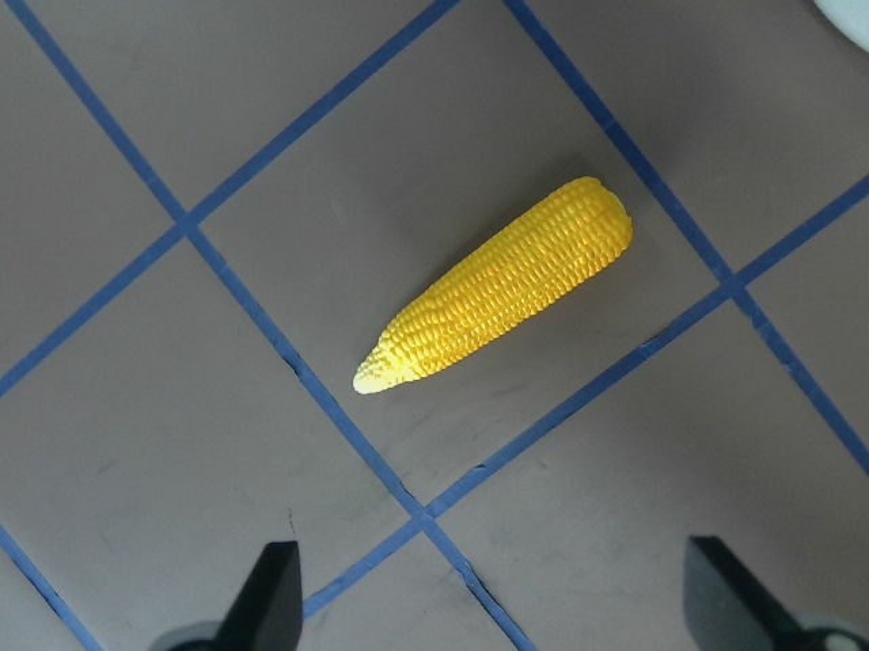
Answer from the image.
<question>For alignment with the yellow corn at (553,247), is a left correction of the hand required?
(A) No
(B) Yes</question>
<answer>A</answer>
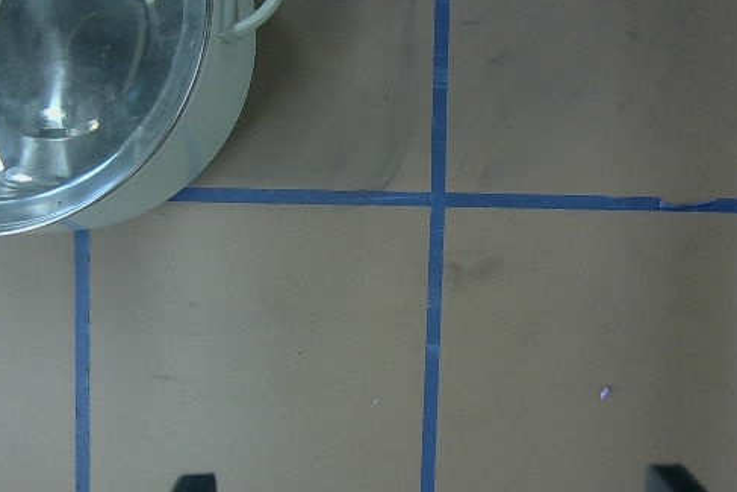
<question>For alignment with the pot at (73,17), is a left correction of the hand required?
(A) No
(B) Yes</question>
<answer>B</answer>
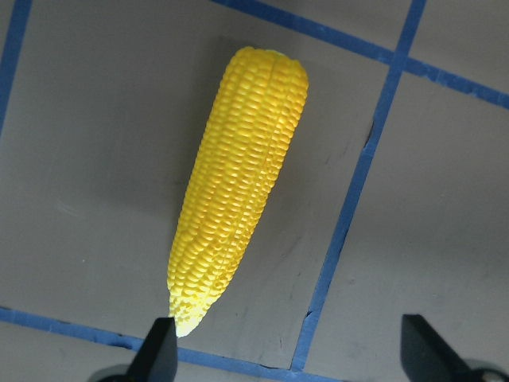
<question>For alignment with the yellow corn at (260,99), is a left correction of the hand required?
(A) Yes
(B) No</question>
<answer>A</answer>
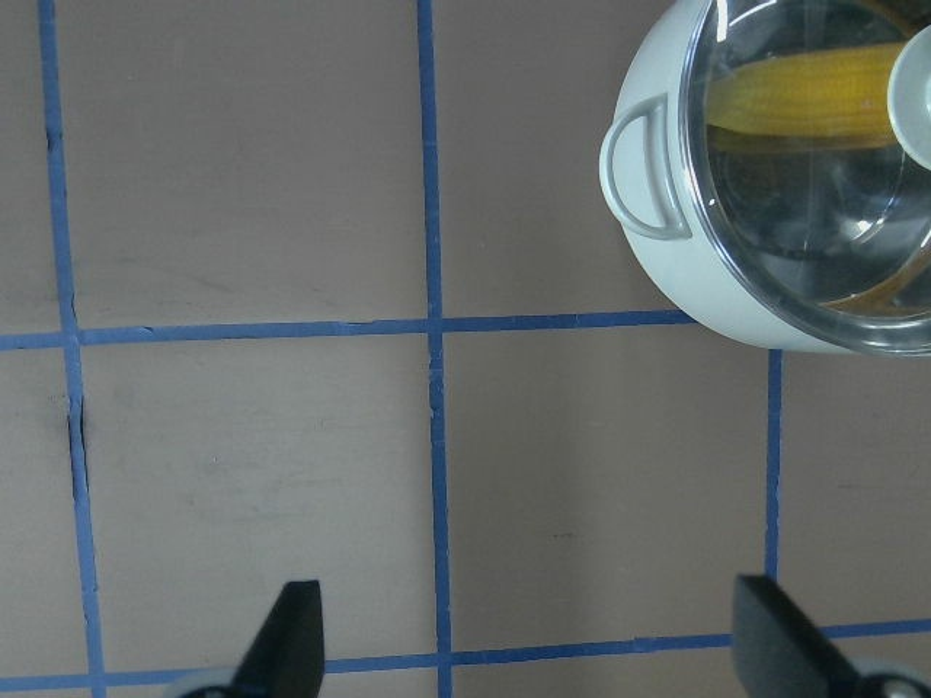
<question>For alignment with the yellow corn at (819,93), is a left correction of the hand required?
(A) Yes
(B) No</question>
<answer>B</answer>
